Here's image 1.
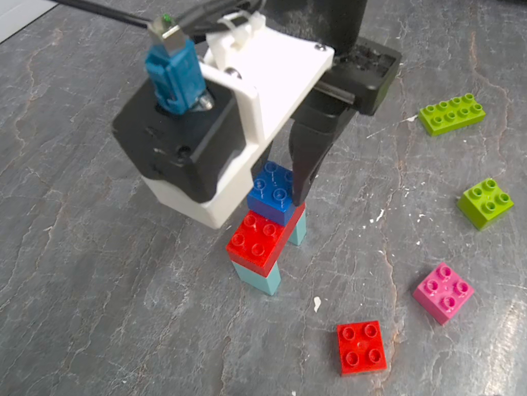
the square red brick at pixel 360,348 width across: 0.032 metres.
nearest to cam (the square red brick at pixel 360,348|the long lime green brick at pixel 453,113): The square red brick.
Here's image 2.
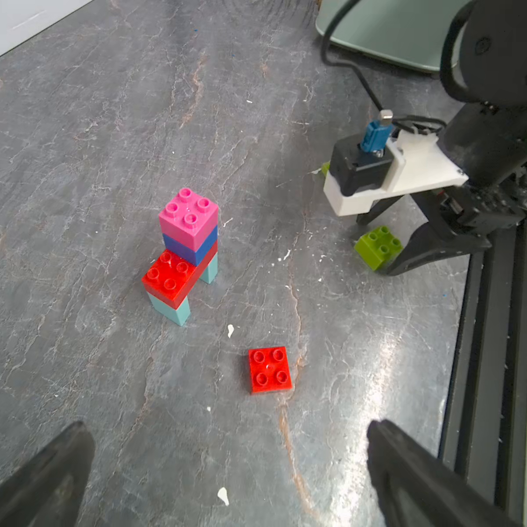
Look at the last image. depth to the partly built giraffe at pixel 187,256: 0.231 metres.
